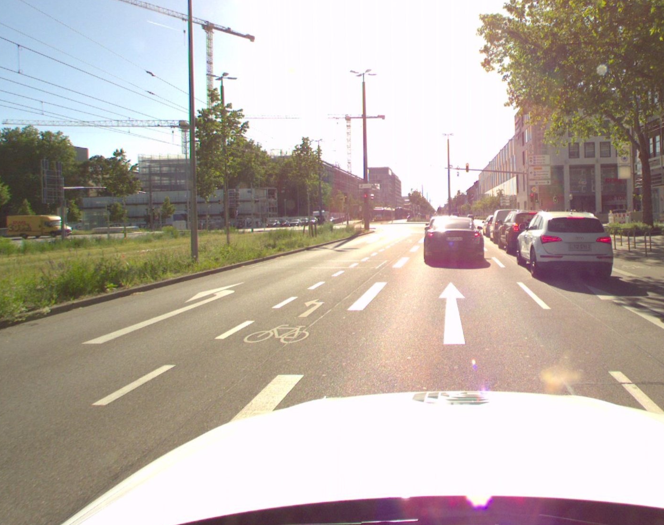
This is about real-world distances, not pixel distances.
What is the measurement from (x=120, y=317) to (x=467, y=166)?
36322 millimetres

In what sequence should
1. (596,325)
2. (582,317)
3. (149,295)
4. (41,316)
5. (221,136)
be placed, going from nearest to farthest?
(596,325) → (582,317) → (41,316) → (149,295) → (221,136)

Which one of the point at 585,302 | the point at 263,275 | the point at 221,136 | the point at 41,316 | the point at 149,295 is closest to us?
the point at 585,302

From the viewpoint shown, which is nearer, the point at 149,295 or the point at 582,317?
the point at 582,317

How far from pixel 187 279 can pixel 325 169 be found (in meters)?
16.6

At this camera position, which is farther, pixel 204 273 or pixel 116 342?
pixel 204 273

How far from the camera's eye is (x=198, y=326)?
23.1ft

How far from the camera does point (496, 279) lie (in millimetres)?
10053

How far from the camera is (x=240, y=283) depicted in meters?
11.1

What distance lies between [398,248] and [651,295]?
529 inches

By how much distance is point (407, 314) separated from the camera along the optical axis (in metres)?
6.98

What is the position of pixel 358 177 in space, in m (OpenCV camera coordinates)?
(2.63, -7.62, 42.17)

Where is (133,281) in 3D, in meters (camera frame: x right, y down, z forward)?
(-3.88, 0.33, 10.83)

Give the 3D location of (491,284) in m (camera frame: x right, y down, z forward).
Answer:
(3.40, 0.49, 9.40)

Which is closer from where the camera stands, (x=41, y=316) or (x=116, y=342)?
(x=116, y=342)

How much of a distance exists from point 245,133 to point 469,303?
13285 millimetres

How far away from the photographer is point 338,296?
893cm

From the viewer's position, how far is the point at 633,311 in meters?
6.34

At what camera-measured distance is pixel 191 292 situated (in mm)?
10121

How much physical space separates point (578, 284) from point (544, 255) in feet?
3.63

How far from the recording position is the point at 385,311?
7361 millimetres

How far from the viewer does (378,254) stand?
17747 millimetres

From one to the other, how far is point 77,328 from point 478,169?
37.4 m
